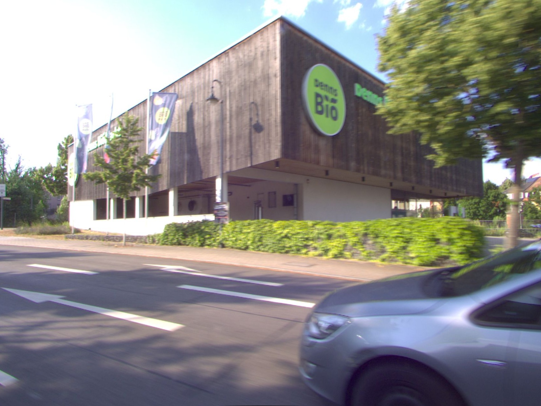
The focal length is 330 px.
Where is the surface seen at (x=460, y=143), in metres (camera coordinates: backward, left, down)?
(-9.14, -5.09, -1.53)

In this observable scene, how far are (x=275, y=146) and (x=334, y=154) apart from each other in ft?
12.1

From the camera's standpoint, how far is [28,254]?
12.0m

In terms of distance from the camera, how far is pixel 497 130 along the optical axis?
8.02 m

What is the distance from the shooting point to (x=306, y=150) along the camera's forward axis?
46.4 ft

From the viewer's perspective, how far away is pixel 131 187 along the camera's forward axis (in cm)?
1450

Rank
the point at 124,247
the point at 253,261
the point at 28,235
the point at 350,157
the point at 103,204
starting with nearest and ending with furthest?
the point at 253,261 < the point at 124,247 < the point at 350,157 < the point at 28,235 < the point at 103,204

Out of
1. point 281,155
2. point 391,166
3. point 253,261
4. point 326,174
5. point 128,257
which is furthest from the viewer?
point 391,166

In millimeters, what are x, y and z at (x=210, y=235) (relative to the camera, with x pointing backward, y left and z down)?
(-14057, 2578, 1340)

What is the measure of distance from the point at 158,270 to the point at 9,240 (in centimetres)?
1445

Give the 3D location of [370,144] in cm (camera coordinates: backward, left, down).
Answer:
(-1829, -541, -305)

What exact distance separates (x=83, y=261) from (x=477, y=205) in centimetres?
7204

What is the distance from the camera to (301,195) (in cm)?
2040

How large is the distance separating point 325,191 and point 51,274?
16.7 metres

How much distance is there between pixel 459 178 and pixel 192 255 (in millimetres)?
26736

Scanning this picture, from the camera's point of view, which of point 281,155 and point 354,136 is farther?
point 354,136

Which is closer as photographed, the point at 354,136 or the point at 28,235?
the point at 354,136

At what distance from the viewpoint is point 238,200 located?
965 inches

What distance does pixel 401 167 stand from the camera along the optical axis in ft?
69.0

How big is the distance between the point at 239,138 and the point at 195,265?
23.1 ft

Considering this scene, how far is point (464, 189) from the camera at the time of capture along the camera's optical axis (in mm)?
30789

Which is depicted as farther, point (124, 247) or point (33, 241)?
point (33, 241)

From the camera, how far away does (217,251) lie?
41.5ft
